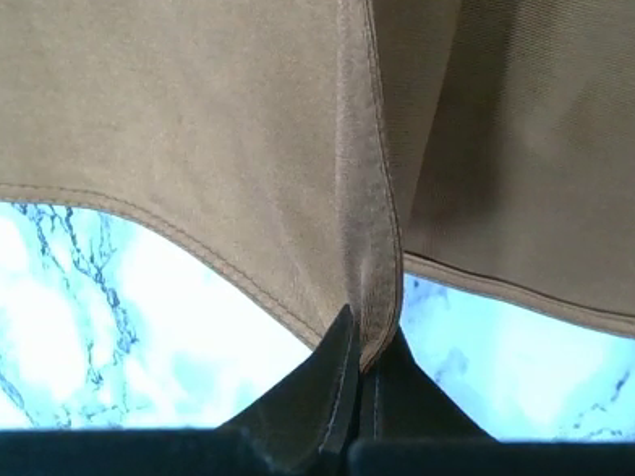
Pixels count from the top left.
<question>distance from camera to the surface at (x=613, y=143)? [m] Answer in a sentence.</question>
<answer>The range from the camera to the surface at (x=613, y=143) is 0.145 m.</answer>
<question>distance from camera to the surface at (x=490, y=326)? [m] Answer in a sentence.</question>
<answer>The range from the camera to the surface at (x=490, y=326) is 0.194 m.</answer>
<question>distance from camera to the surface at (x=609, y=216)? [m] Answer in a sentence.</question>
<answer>The range from the camera to the surface at (x=609, y=216) is 0.156 m.</answer>
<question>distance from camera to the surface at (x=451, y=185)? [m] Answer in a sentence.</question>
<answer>The range from the camera to the surface at (x=451, y=185) is 0.167 m.</answer>
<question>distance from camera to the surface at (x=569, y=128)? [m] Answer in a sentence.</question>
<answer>The range from the camera to the surface at (x=569, y=128) is 0.147 m.</answer>
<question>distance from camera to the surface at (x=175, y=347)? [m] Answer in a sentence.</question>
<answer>The range from the camera to the surface at (x=175, y=347) is 0.264 m.</answer>
